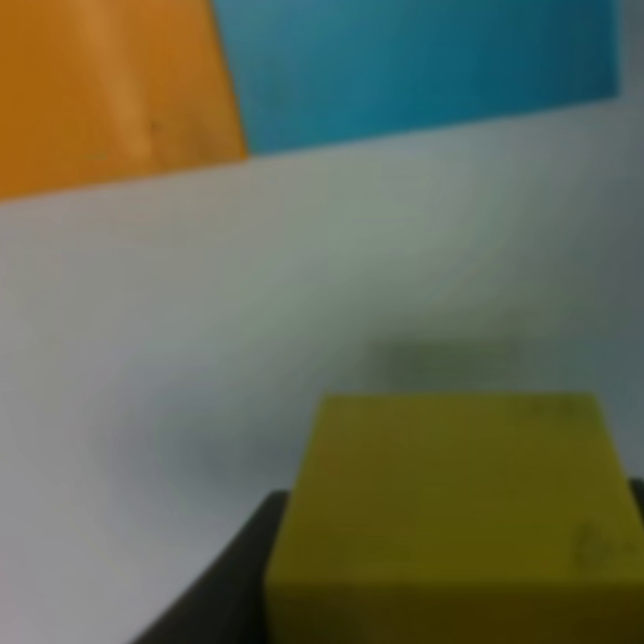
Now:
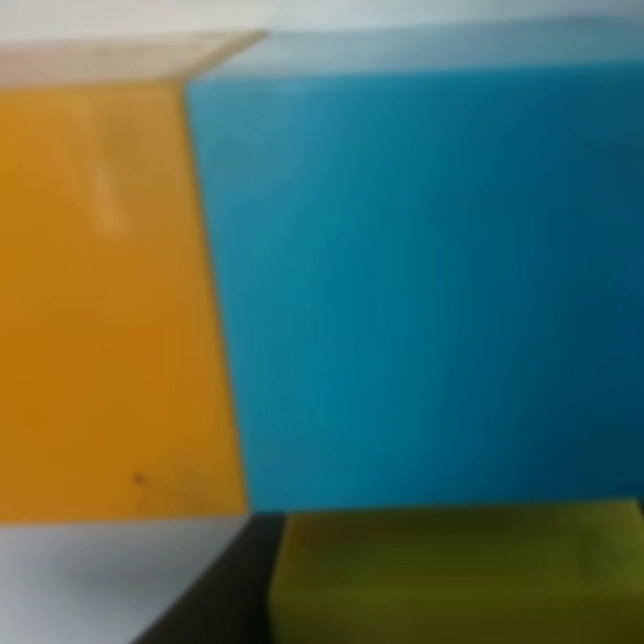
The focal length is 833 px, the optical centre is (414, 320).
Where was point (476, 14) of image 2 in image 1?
out of view
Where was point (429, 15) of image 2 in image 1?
out of view
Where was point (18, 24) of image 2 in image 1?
out of view
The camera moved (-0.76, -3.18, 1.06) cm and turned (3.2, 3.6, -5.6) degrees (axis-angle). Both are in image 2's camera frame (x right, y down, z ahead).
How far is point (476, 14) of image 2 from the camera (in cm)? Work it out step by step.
Match in image 1: out of view, so can't triangulate
Depth by eye ≈ 10.2 cm
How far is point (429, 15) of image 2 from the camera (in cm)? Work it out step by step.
Match in image 1: out of view, so can't triangulate
Depth by eye ≈ 10.2 cm
